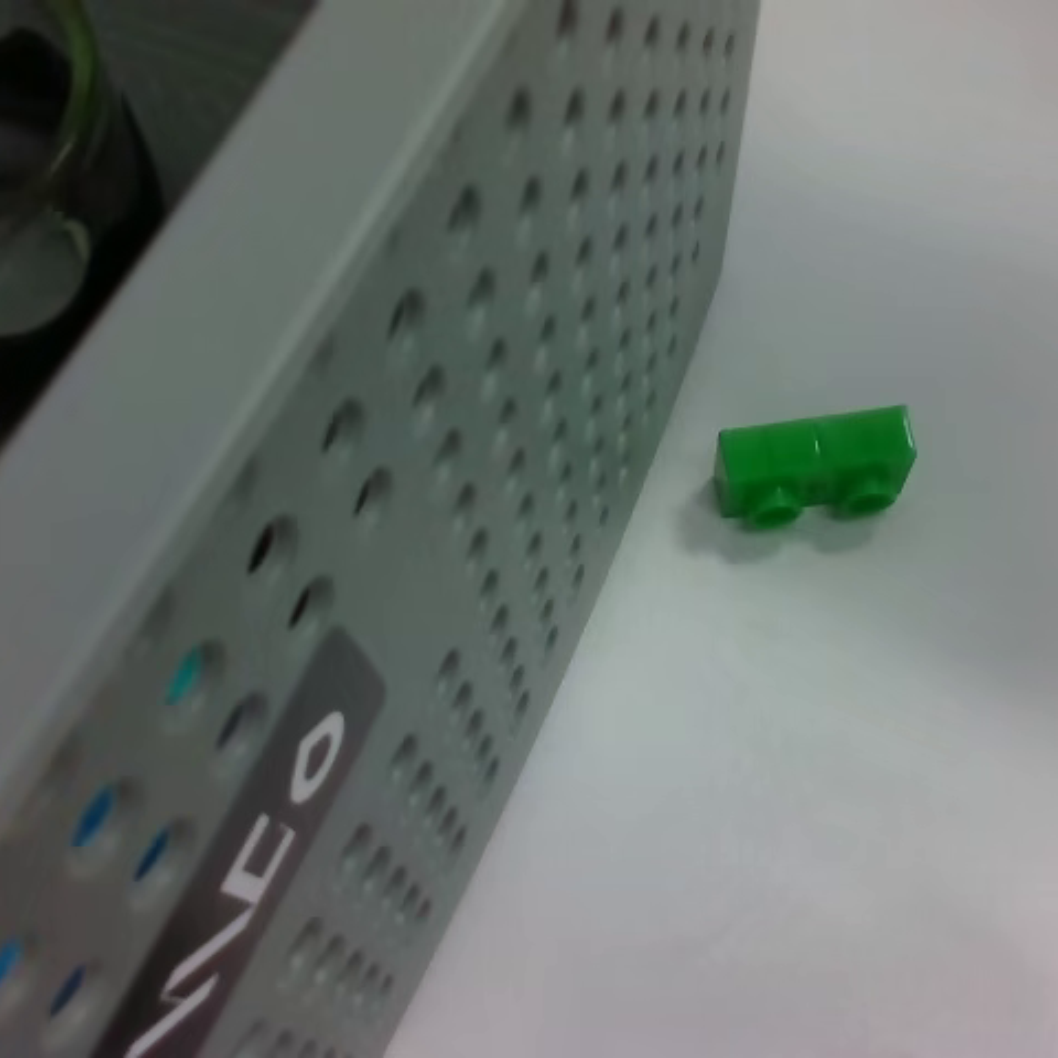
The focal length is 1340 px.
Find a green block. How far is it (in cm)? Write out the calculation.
Pixel: (849, 461)
Edges: (715, 484), (915, 456)
Apparent span = sqrt((915 - 715)^2 + (484 - 456)^2) = 202 px
Real span: about 3.3 cm
Distance from the camera = focal length * real span / apparent span = 1340 * 3.3 / 202 = 21.9 cm
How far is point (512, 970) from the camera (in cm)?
20.6
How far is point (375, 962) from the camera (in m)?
0.16
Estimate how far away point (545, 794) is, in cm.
21.7
